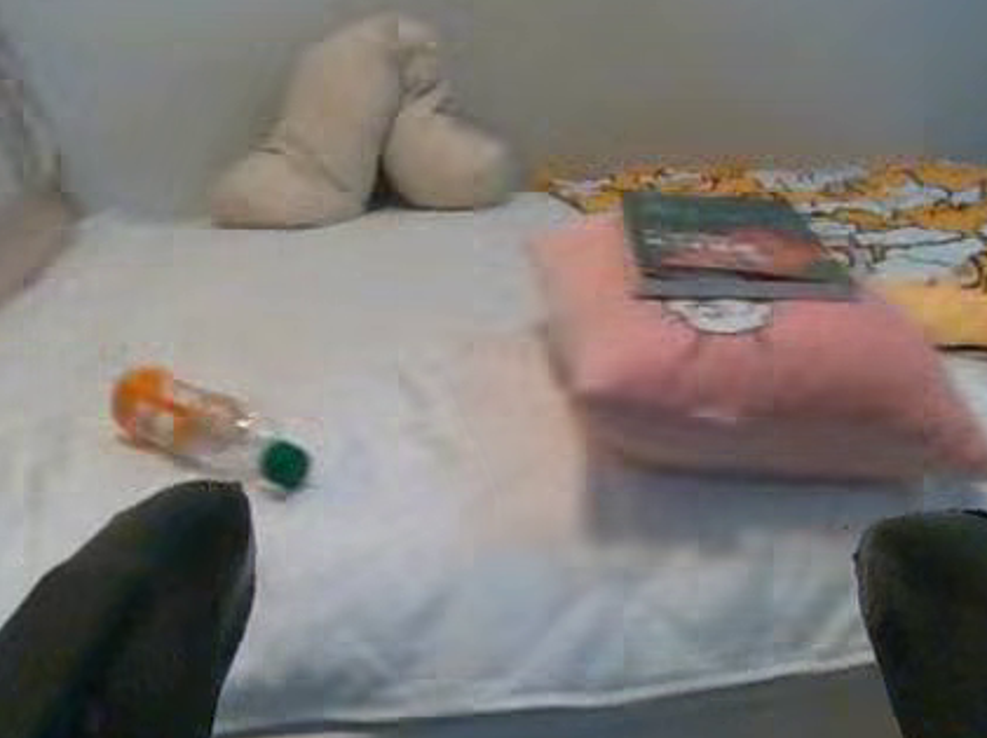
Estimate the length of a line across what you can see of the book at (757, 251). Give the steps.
Real size ≈ 14.3 cm
Edges: (629, 244), (832, 256)
Size in pixels = √((832 - 629)² + (256 - 244)²) = 203 px
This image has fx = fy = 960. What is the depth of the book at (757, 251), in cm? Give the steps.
Depth = focal length · real size / size in pixels = 960 · 14.3 / 203 = 67.6 cm
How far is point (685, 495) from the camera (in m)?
0.644
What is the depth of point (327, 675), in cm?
55.9
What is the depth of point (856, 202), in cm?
140.4
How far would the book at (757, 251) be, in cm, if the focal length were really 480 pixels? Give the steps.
Depth = focal length · real size / size in pixels = 480 · 14.3 / 203 = 33.8 cm
